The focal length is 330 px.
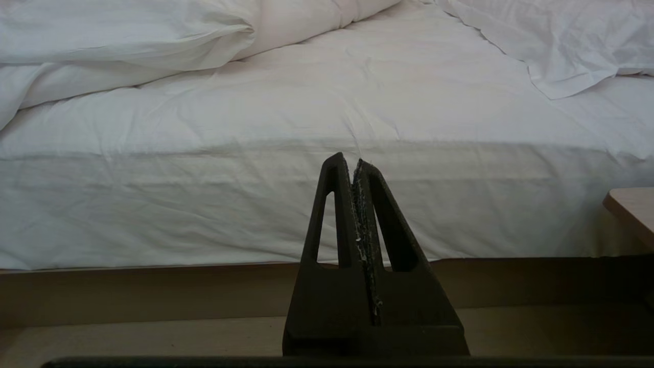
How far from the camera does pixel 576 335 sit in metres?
0.744

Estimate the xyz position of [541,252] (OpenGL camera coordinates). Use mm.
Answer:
(368, -114, -560)

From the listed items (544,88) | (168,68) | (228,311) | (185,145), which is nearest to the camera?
(185,145)

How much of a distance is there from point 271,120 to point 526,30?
0.527 metres

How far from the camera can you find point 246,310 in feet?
2.543

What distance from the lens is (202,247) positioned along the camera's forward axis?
55.4cm

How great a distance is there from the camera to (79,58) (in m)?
0.483

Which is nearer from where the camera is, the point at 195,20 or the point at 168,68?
the point at 195,20

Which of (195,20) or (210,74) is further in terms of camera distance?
(210,74)

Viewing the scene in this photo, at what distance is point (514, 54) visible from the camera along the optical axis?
2.089 feet

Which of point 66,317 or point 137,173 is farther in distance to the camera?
point 66,317

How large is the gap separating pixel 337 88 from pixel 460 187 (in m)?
0.246

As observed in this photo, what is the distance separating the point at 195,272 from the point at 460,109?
59.6cm

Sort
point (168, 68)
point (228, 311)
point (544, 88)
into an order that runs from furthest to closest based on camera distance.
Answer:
point (228, 311)
point (168, 68)
point (544, 88)

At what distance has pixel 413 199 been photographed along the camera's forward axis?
19.13 inches

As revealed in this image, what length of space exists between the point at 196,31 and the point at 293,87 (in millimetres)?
169

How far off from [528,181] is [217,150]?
17.45 inches

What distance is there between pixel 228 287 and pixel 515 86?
67.6 centimetres

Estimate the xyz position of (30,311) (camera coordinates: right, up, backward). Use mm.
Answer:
(-682, -292, -766)

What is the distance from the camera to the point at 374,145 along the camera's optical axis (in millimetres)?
457

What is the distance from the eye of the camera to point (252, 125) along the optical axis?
1.540 feet

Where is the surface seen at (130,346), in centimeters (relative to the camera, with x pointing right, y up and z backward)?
(-45.5, -37.6, -76.8)

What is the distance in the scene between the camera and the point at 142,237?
53.9 cm
